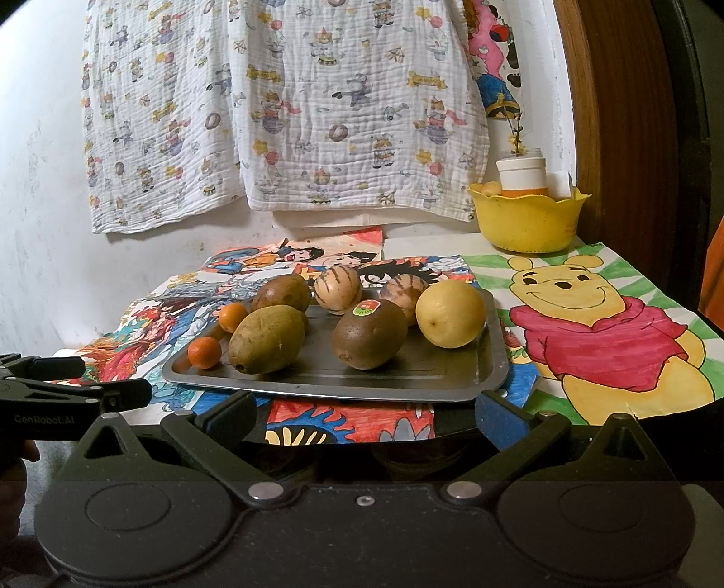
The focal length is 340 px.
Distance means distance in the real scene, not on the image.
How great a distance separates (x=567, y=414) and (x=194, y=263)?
79.0 cm

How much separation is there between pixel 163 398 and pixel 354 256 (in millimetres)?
410

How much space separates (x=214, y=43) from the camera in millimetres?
477

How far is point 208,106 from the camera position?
1.762ft

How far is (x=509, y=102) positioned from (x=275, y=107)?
1.449 feet

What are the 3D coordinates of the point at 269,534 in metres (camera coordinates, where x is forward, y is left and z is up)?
(0.043, 0.015, -0.035)

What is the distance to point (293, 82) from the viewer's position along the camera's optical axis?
52.2 cm

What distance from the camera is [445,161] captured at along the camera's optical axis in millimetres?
560

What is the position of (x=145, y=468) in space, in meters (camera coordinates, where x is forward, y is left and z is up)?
(0.054, 0.046, -0.033)

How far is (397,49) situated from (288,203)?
0.360 meters

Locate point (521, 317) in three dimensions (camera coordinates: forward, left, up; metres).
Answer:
(0.317, -0.156, -0.005)

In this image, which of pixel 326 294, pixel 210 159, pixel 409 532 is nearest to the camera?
pixel 409 532

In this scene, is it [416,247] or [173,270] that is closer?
[416,247]

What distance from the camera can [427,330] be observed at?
0.258 metres

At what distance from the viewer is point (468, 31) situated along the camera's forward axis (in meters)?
0.454

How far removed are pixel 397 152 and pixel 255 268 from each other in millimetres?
335

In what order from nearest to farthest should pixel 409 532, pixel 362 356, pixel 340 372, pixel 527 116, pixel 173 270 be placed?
pixel 409 532, pixel 362 356, pixel 340 372, pixel 527 116, pixel 173 270

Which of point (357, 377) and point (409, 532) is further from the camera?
point (357, 377)

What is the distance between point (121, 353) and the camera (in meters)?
0.343

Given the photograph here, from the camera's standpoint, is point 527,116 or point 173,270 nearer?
point 527,116

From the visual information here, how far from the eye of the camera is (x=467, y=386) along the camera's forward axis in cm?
22.6

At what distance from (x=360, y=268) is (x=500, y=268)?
0.208m

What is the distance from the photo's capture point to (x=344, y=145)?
0.570 m
